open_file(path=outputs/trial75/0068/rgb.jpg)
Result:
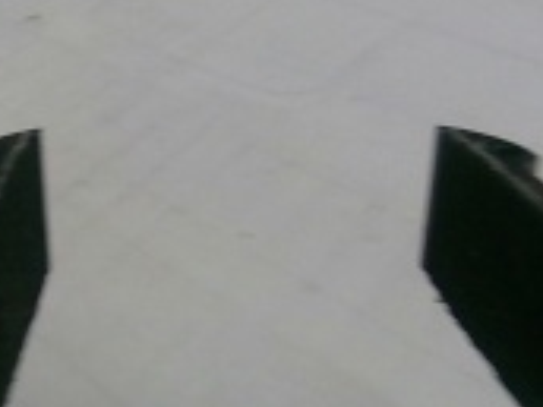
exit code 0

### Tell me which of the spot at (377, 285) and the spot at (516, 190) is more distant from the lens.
the spot at (377, 285)

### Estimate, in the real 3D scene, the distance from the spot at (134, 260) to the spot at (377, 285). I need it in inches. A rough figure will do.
around 3 inches

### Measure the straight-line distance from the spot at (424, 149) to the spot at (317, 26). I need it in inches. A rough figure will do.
around 4 inches

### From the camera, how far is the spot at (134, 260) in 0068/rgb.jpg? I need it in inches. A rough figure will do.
around 9 inches

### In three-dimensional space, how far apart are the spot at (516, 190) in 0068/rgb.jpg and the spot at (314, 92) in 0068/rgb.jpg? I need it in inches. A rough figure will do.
around 9 inches

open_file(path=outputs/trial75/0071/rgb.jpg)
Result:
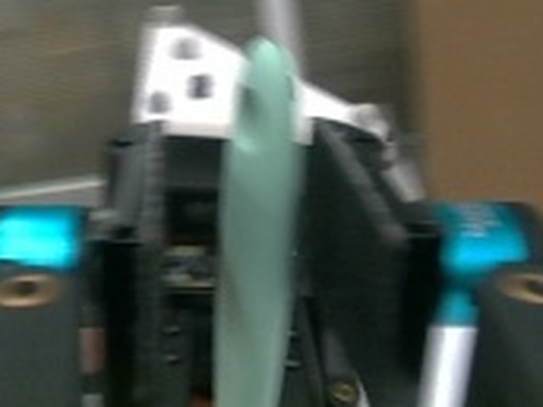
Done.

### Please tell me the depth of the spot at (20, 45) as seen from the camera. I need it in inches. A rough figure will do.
around 100 inches

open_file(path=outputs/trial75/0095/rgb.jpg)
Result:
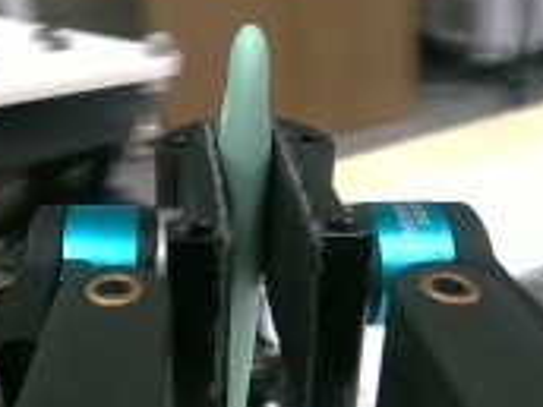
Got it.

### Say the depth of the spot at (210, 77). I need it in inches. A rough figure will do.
around 74 inches

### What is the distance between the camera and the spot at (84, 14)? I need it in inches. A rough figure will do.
around 94 inches

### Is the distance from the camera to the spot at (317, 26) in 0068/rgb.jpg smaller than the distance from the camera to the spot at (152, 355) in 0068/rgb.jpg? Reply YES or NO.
NO

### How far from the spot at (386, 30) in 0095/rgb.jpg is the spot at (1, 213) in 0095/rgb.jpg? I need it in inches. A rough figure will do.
around 78 inches

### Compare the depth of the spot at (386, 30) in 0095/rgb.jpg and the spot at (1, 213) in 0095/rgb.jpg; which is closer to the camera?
the spot at (1, 213) in 0095/rgb.jpg

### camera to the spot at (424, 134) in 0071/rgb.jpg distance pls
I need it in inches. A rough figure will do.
around 73 inches

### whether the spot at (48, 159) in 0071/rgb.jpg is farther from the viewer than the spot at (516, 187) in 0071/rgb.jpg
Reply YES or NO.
YES

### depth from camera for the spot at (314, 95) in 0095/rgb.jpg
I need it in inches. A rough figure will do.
around 80 inches

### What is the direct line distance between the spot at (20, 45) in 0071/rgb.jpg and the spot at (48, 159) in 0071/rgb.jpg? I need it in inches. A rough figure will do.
around 19 inches

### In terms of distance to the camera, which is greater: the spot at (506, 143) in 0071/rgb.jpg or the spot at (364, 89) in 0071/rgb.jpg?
the spot at (364, 89) in 0071/rgb.jpg

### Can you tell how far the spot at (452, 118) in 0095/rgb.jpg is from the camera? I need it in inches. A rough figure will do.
around 84 inches

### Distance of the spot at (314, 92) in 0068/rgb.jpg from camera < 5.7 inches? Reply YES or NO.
NO

